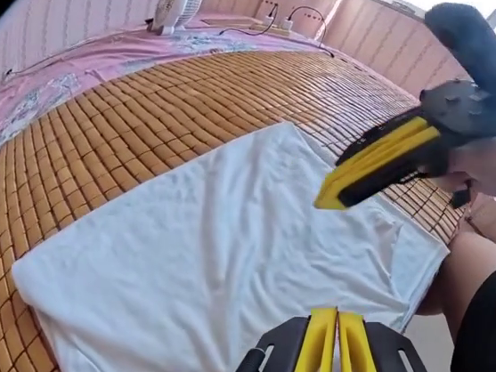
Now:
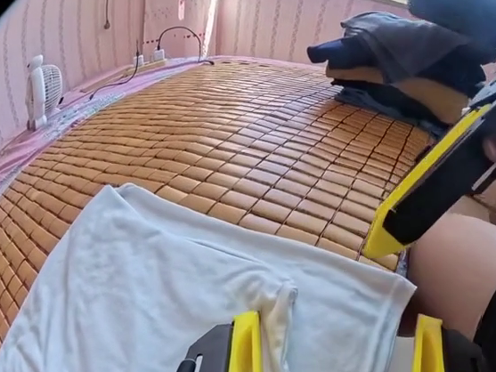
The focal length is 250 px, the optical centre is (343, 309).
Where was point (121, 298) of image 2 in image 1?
[311, 195]
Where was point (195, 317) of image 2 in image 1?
[356, 223]
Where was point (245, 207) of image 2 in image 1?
hidden
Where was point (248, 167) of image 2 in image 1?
hidden
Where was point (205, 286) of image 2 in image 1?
[361, 212]
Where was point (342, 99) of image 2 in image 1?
hidden
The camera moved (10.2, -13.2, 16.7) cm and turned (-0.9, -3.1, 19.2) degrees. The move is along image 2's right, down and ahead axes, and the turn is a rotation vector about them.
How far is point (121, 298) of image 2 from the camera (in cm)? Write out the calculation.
Same point in image 1: (311, 195)
Lens distortion: too large to triangulate
Depth ~ 15.5 cm
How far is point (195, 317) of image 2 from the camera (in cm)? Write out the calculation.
Same point in image 1: (356, 223)
Lens distortion: too large to triangulate
Depth ~ 16.5 cm
